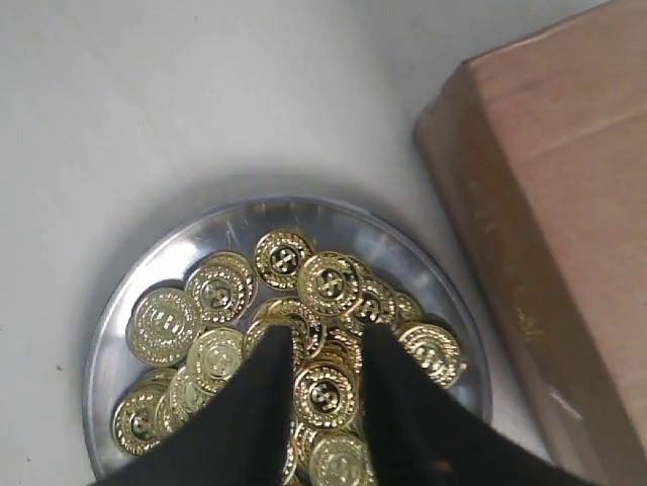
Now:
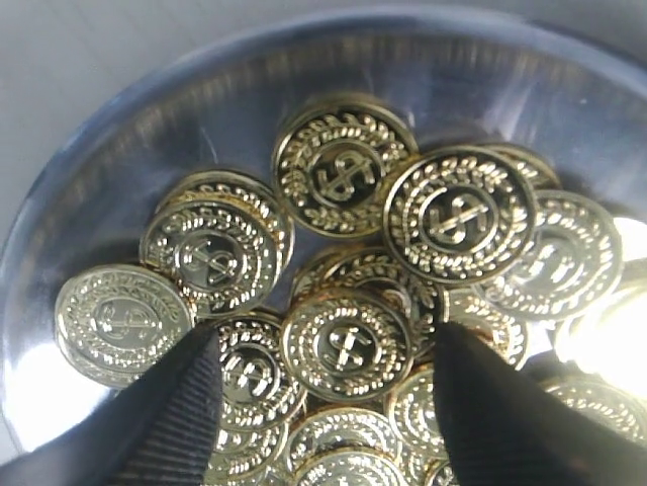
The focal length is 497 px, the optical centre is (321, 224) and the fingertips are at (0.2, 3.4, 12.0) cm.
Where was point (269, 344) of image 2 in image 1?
[235, 346]
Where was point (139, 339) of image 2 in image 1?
[171, 332]
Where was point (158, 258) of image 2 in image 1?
[192, 290]
